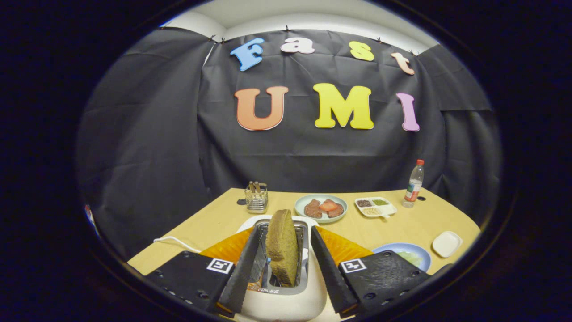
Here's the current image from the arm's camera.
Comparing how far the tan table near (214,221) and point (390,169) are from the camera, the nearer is the tan table near (214,221).
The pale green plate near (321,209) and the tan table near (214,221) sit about forty centimetres from each other.
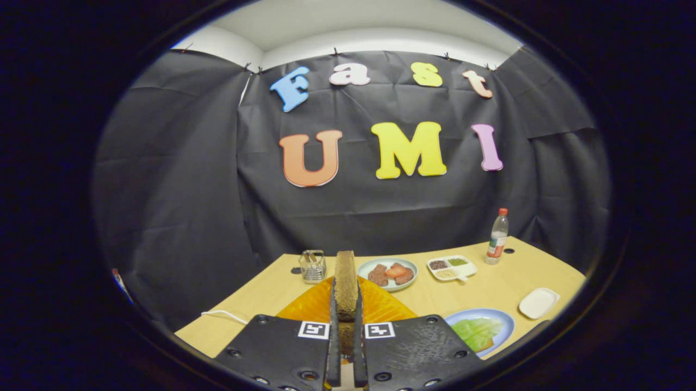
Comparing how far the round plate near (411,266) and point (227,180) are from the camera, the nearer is the round plate near (411,266).
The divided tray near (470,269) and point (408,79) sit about one hundred twelve centimetres from each other.
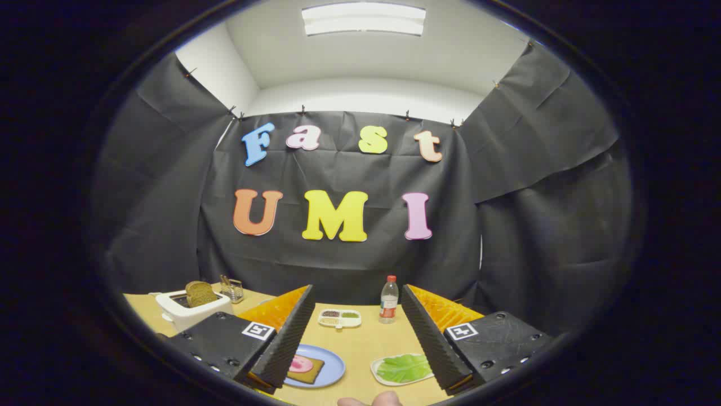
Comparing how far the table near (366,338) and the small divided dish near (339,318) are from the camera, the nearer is the table.
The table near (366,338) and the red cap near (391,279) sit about twenty-six centimetres from each other.
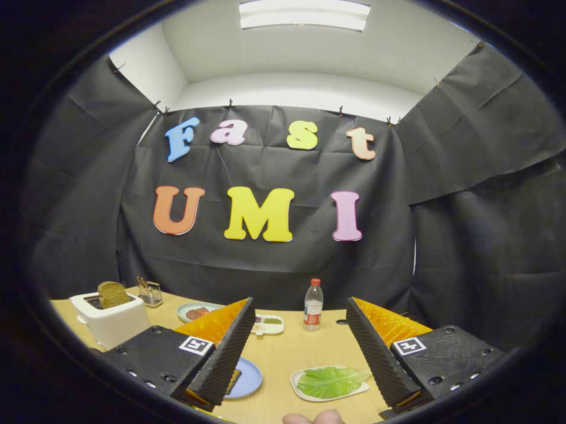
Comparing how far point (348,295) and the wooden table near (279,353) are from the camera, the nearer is the wooden table near (279,353).
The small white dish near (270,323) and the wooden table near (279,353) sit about twenty centimetres from each other.
